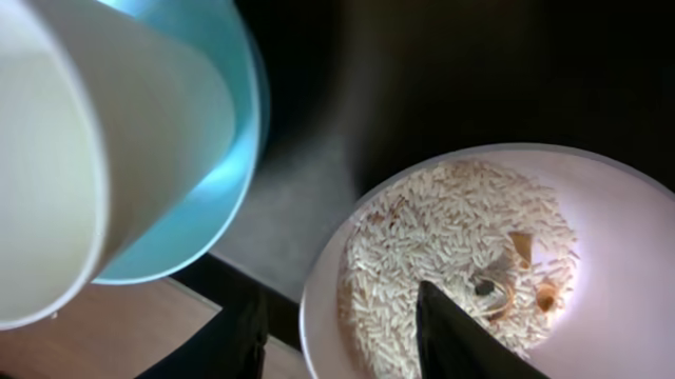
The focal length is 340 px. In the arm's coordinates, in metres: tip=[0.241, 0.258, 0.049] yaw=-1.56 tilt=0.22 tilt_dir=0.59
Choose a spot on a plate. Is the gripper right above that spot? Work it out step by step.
Plate: at (205, 22)
Going straight down, the gripper lands at: (348, 244)
Offset right in the image ≈ -0.056 m
Offset up in the image ≈ 0.087 m
Image right, in the arm's axes = (cos(yaw), sin(yaw)) = (cos(-1.56), sin(-1.56)) = (0.011, -1.000)
Image up, in the arm's axes = (-sin(yaw), cos(yaw)) = (1.000, 0.011)
Move = offset right × image right + offset up × image up = -0.056 × (0.011, -1.000) + 0.087 × (1.000, 0.011) = (0.086, 0.057) m
Target = tip + move = (0.241, 0.258) + (0.086, 0.057) = (0.327, 0.315) m
Distance to move = √(0.086² + 0.057²) = 0.103 m
Lined up (within 0.02 m)? 0.103 ≥ 0.02, so no
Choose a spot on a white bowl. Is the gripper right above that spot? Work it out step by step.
White bowl: at (610, 341)
Going straight down, the gripper lands at: (348, 244)
Offset right in the image ≈ 0.100 m
Offset up in the image ≈ -0.029 m
Image right, in the arm's axes = (cos(yaw), sin(yaw)) = (cos(-1.56), sin(-1.56)) = (0.011, -1.000)
Image up, in the arm's axes = (-sin(yaw), cos(yaw)) = (1.000, 0.011)
Move = offset right × image right + offset up × image up = 0.100 × (0.011, -1.000) + (-0.029) × (1.000, 0.011) = (-0.028, -0.100) m
Target = tip + move = (0.241, 0.258) + (-0.028, -0.100) = (0.213, 0.158) m
Distance to move = √((-0.028)² + (-0.100)²) = 0.104 m
Lined up (within 0.02 m)? 0.104 ≥ 0.02, so no
